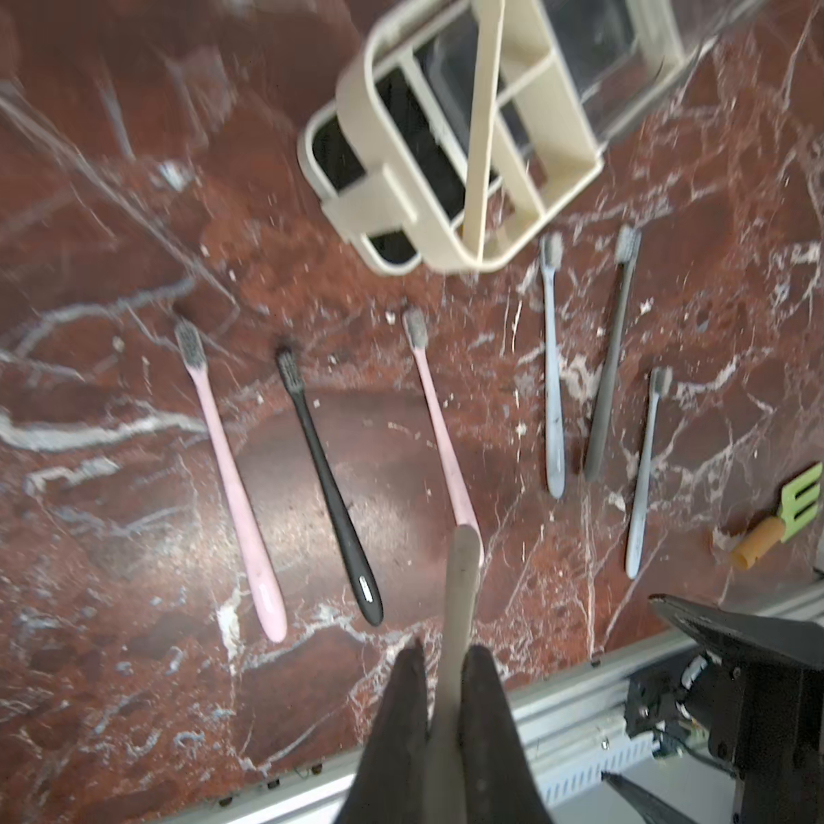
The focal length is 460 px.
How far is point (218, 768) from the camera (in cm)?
29.1
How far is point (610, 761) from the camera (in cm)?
48.3
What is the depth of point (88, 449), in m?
0.224
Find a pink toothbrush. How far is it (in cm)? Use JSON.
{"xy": [268, 602], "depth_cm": 27.4}
